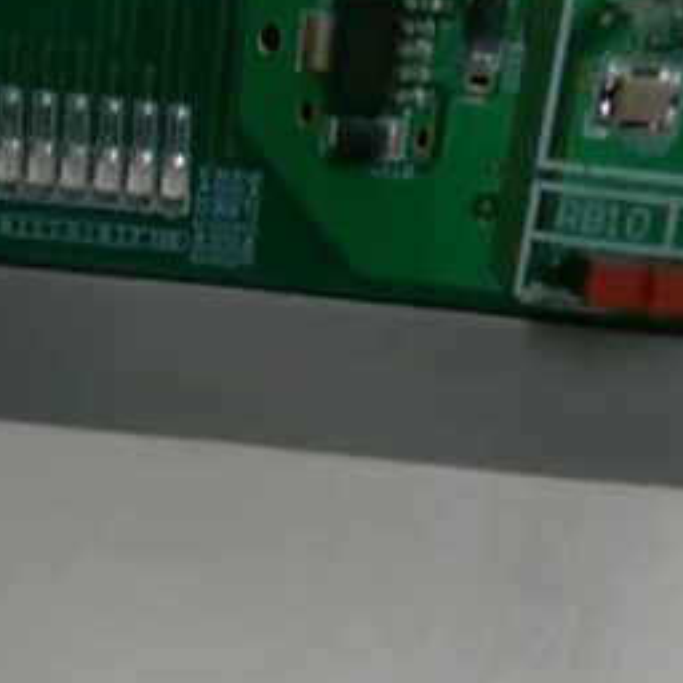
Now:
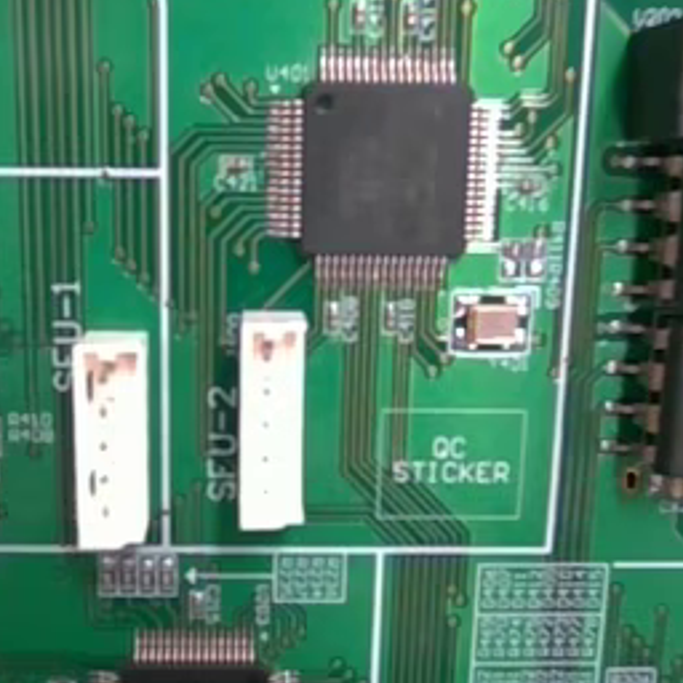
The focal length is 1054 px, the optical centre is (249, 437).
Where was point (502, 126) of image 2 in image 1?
out of view
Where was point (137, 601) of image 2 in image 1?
out of view
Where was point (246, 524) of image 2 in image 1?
out of view
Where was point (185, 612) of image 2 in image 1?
out of view
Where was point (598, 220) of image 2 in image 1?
out of view
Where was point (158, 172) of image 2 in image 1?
out of view
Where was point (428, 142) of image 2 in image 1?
out of view
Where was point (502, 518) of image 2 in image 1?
out of view
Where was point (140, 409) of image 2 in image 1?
out of view
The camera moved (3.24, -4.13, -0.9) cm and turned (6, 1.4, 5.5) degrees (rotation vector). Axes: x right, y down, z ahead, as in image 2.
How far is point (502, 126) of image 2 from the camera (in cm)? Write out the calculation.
Same point in image 1: out of view, so can't triangulate
Estimated depth ≈ 6.2 cm
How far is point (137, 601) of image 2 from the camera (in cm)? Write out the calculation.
Same point in image 1: out of view, so can't triangulate
Estimated depth ≈ 6.9 cm
